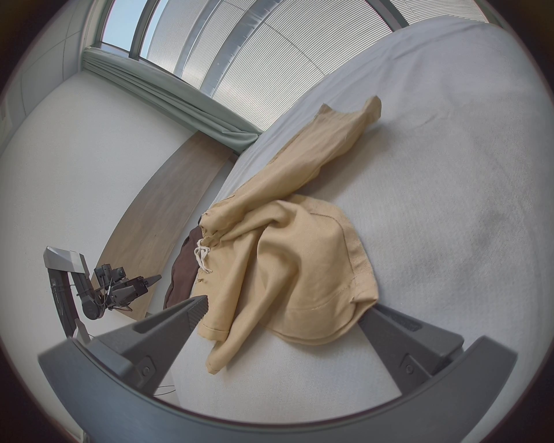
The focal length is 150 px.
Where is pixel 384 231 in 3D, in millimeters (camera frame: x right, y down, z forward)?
(72, 6, 85)

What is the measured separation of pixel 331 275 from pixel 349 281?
0.038ft

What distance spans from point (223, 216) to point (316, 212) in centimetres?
18.4

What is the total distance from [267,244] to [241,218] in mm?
117

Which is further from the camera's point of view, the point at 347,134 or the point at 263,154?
the point at 263,154

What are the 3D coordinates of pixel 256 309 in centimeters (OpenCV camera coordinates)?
(-1.6, 7.4, 11.5)

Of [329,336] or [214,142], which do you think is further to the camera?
[214,142]

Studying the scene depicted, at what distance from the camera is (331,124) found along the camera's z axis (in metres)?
0.214

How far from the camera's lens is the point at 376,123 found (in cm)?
13.5

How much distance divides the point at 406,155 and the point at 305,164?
0.092 metres

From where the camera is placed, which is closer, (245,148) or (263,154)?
(263,154)

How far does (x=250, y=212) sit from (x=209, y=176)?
1.083 meters

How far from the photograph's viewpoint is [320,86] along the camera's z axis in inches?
21.44

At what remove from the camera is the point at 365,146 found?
0.135m

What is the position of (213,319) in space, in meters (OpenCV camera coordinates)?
(-0.068, 0.107, 0.138)

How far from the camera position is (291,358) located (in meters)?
0.086

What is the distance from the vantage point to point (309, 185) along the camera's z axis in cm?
18.4

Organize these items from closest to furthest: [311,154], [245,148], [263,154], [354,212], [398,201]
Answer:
[398,201], [354,212], [311,154], [263,154], [245,148]

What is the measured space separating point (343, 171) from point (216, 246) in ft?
1.046

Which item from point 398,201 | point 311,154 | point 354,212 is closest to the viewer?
point 398,201

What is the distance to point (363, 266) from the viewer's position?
0.269 feet

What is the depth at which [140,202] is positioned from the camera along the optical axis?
2.457 ft

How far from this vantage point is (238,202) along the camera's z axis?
225mm
